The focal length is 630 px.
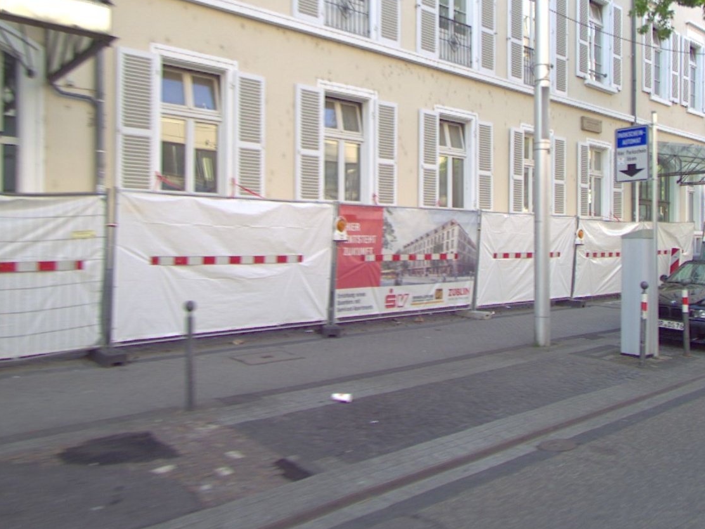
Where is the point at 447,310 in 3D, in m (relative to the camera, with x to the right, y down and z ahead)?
(1.87, 0.86, 12.39)

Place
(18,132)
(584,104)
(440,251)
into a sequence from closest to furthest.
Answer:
(18,132) → (440,251) → (584,104)

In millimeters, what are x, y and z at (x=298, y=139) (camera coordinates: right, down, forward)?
(-887, -1976, 10294)

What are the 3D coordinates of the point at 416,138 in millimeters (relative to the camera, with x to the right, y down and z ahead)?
(1239, -2348, 12115)

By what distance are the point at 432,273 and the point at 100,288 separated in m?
5.86

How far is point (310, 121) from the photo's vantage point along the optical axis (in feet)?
34.1

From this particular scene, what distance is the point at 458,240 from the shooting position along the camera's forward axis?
38.3ft

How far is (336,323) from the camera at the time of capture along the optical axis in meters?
10.6

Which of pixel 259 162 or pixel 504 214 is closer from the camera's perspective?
pixel 259 162

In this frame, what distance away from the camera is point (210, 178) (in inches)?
375

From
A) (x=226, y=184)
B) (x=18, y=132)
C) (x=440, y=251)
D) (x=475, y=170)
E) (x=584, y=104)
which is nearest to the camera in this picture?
(x=18, y=132)

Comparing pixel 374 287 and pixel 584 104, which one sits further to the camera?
pixel 584 104

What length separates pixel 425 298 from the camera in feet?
36.9

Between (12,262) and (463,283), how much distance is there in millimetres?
7723

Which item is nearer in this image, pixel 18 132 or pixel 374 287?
pixel 18 132

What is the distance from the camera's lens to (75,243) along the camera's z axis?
7220 millimetres

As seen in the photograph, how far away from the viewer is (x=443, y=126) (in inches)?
513

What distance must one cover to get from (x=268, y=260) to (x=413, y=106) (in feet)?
15.8

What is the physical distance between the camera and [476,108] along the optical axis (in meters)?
13.3

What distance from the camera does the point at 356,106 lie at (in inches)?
454

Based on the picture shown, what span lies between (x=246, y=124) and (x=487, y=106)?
6.11 metres

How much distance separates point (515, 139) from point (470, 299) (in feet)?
13.5

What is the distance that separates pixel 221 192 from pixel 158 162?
3.72 feet
